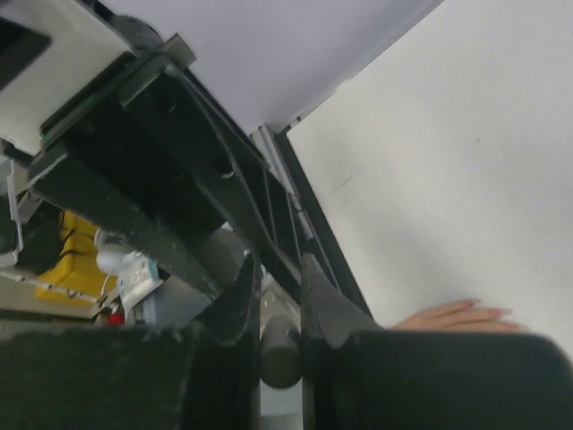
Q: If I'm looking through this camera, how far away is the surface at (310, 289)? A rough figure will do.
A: 10 centimetres.
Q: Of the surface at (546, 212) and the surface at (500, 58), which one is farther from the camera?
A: The surface at (500, 58).
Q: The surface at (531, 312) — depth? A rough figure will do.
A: 42 centimetres.
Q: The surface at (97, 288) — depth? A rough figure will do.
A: 228 centimetres.
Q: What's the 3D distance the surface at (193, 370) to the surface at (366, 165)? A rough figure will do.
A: 62 centimetres.
